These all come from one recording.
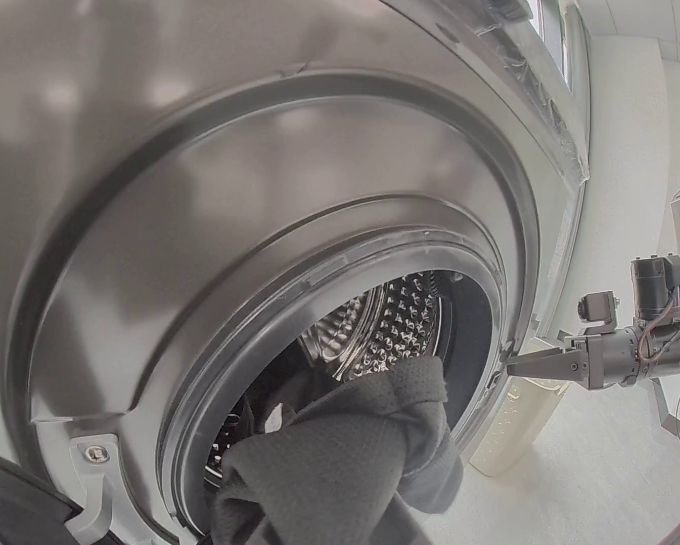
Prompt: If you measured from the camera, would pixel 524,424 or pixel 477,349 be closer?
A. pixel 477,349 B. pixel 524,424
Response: A

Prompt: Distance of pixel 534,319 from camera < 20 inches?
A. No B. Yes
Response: B

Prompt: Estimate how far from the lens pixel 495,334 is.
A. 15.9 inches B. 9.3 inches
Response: B

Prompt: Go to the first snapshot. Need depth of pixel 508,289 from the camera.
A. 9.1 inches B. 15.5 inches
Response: A

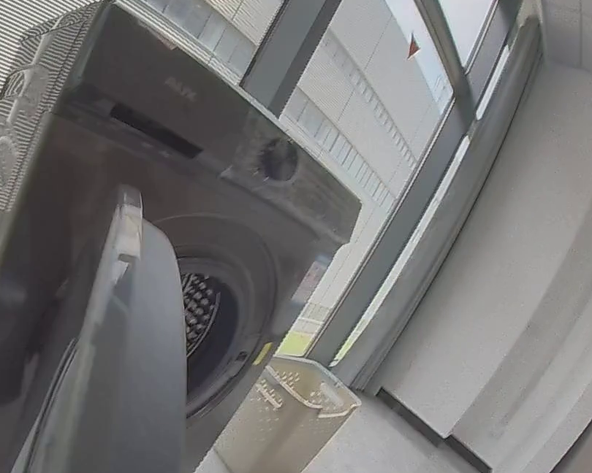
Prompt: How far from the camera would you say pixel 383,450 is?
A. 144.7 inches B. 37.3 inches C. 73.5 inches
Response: C

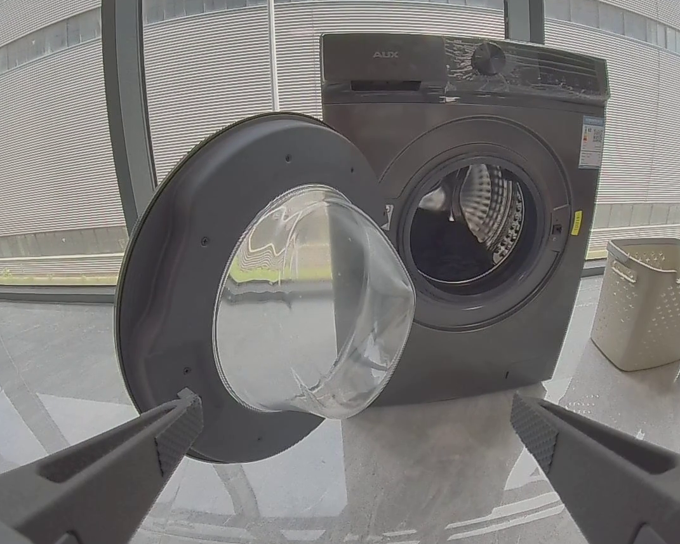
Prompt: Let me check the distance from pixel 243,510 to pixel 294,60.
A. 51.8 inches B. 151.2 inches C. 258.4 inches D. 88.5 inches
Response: A

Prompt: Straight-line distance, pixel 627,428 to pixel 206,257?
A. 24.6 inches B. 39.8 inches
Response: B

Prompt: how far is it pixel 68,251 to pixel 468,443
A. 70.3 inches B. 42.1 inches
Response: A

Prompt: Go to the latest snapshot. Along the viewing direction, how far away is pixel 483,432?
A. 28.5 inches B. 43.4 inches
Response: A

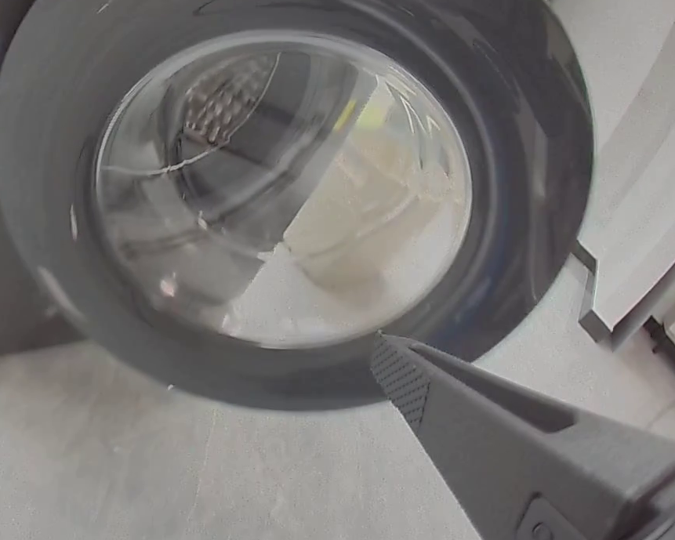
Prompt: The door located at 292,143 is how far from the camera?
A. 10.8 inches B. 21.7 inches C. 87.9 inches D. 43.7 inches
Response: B

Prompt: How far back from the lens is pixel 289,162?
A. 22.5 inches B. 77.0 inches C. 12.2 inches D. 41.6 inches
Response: A

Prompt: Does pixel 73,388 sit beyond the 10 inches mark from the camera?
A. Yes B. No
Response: A

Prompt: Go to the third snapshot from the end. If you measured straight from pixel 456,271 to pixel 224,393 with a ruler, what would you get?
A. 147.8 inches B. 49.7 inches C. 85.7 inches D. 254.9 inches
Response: C

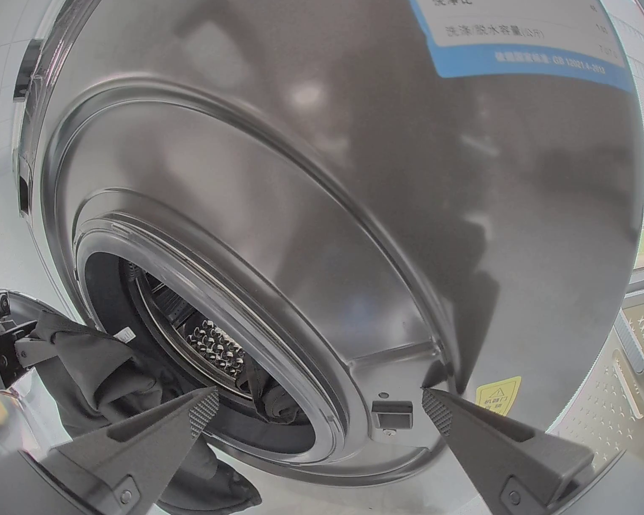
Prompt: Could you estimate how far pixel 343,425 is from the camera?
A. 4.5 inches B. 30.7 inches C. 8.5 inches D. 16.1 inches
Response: A

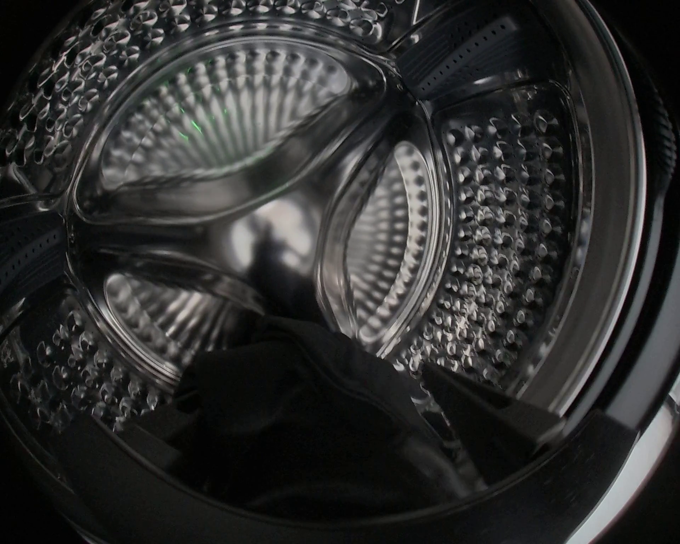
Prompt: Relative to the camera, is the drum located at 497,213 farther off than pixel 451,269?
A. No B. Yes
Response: A

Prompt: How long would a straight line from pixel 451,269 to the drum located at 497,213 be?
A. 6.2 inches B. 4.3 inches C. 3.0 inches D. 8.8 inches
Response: B

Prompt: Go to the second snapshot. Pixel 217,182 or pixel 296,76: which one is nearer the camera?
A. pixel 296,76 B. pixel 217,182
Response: B

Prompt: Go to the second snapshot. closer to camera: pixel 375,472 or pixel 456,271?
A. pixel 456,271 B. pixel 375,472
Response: B

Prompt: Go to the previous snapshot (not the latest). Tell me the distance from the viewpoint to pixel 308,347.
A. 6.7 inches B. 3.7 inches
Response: B

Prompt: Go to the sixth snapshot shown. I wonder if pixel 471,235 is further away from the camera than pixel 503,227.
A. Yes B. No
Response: A

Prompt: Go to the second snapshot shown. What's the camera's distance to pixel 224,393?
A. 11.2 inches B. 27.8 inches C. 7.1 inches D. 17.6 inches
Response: B

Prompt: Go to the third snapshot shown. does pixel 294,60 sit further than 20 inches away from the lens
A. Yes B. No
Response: A

